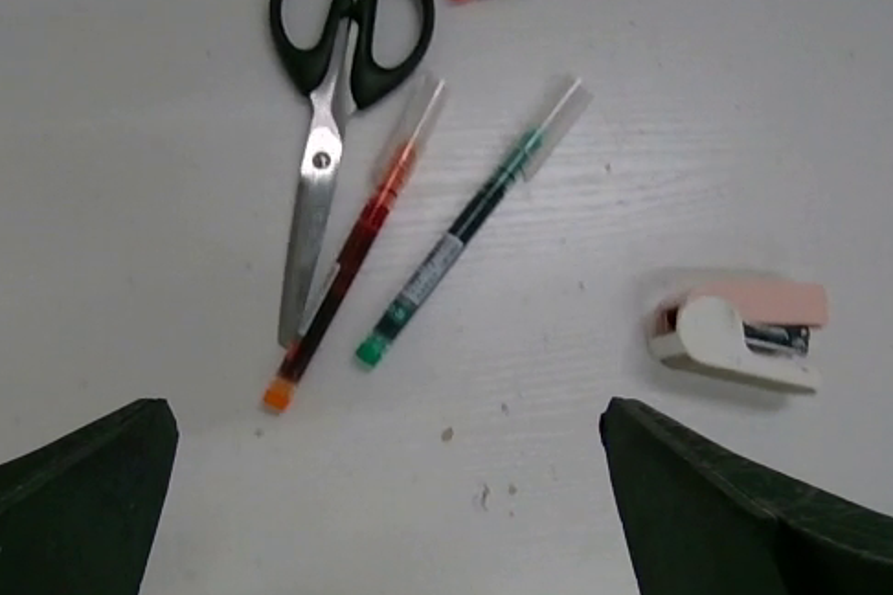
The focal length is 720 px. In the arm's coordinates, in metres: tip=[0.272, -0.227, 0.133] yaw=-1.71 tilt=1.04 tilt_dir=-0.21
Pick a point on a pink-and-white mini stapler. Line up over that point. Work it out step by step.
Pink-and-white mini stapler: at (735, 329)
Going straight down, the gripper lands at: (365, 424)
Error right in the image ≈ 0.135 m
Error up in the image ≈ 0.033 m
Image right, in the arm's axes = (cos(yaw), sin(yaw)) = (cos(-1.71), sin(-1.71)) = (-0.139, -0.990)
Image up, in the arm's axes = (-sin(yaw), cos(yaw)) = (0.990, -0.139)
Move = error right × image right + error up × image up = 0.135 × (-0.139, -0.990) + 0.033 × (0.990, -0.139) = (0.014, -0.138) m
New position = tip + move = (0.272, -0.227) + (0.014, -0.138) = (0.286, -0.365) m
Distance to move = √(0.014² + (-0.138)²) = 0.139 m
Lined up before the move (within 0.02 m)? 0.139 ≥ 0.02, so no
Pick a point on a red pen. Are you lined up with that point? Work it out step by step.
Red pen: at (397, 164)
Going straight down, the gripper lands at: (365, 424)
Error right in the image ≈ 0.012 m
Error up in the image ≈ 0.098 m
Image right, in the arm's axes = (cos(yaw), sin(yaw)) = (cos(-1.71), sin(-1.71)) = (-0.139, -0.990)
Image up, in the arm's axes = (-sin(yaw), cos(yaw)) = (0.990, -0.139)
Move = error right × image right + error up × image up = 0.012 × (-0.139, -0.990) + 0.098 × (0.990, -0.139) = (0.095, -0.026) m
New position = tip + move = (0.272, -0.227) + (0.095, -0.026) = (0.367, -0.253) m
Distance to move = √(0.095² + (-0.026)²) = 0.098 m
Lined up (within 0.02 m)? 0.098 ≥ 0.02, so no
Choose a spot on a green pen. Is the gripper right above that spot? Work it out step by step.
Green pen: at (541, 140)
Going straight down, the gripper lands at: (365, 424)
Error right in the image ≈ 0.069 m
Error up in the image ≈ 0.112 m
Image right, in the arm's axes = (cos(yaw), sin(yaw)) = (cos(-1.71), sin(-1.71)) = (-0.139, -0.990)
Image up, in the arm's axes = (-sin(yaw), cos(yaw)) = (0.990, -0.139)
Move = error right × image right + error up × image up = 0.069 × (-0.139, -0.990) + 0.112 × (0.990, -0.139) = (0.101, -0.084) m
New position = tip + move = (0.272, -0.227) + (0.101, -0.084) = (0.373, -0.311) m
Distance to move = √(0.101² + (-0.084)²) = 0.131 m
Lined up (within 0.02 m)? 0.131 ≥ 0.02, so no
